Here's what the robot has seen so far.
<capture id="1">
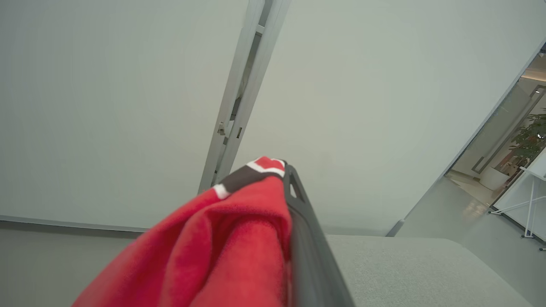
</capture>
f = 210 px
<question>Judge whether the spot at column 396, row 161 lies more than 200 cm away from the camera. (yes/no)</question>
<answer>no</answer>
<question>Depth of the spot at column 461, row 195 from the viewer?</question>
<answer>304.1 cm</answer>
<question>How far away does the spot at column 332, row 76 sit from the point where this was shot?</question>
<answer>60.3 cm</answer>
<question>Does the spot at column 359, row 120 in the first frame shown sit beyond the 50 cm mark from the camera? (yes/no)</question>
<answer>yes</answer>
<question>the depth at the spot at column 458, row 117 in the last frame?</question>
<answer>81.9 cm</answer>
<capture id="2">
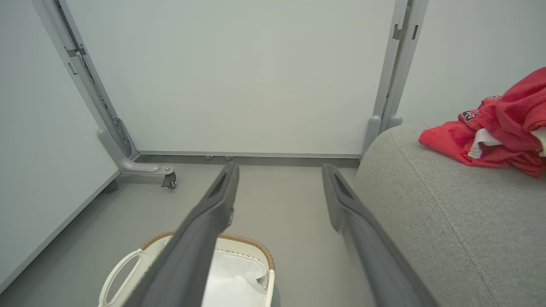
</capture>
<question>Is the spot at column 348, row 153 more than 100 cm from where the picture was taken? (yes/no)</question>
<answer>no</answer>
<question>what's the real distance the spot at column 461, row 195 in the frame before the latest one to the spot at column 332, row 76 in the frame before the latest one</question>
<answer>369.4 cm</answer>
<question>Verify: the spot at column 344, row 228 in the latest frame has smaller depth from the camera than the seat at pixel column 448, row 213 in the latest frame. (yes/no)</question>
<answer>yes</answer>
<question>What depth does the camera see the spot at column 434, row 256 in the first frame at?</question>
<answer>62.8 cm</answer>
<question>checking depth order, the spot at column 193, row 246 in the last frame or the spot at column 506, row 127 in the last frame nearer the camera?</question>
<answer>the spot at column 193, row 246 in the last frame</answer>
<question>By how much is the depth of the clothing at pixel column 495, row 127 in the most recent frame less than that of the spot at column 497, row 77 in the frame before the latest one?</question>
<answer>49.3 cm</answer>
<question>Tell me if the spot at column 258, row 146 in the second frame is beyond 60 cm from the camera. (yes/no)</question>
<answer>yes</answer>
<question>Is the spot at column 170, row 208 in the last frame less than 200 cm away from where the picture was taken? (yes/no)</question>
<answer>yes</answer>
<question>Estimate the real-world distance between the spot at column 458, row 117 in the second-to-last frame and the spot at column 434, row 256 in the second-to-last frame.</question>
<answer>55.4 cm</answer>
